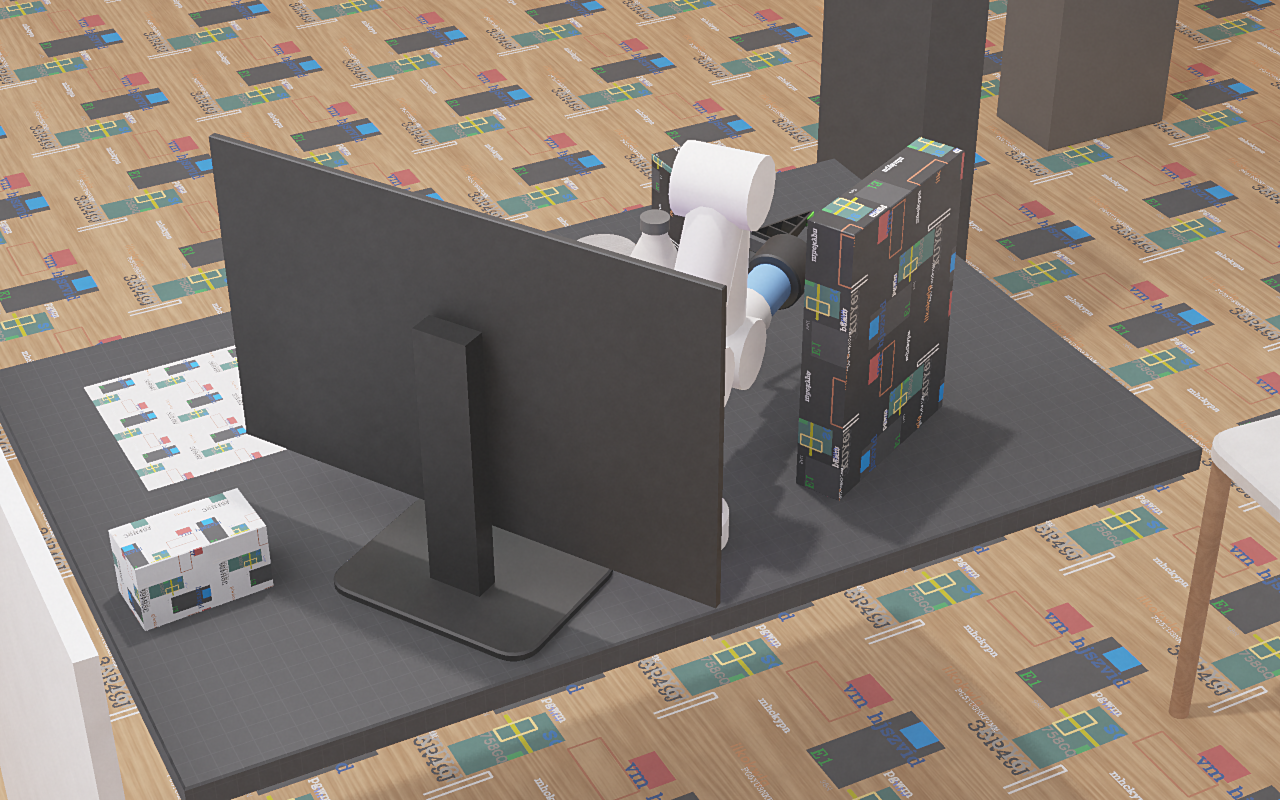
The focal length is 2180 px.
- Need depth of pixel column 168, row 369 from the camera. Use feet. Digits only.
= 7.6
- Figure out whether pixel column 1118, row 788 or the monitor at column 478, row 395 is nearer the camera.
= monitor at column 478, row 395
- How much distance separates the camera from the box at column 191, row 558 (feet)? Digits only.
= 6.4
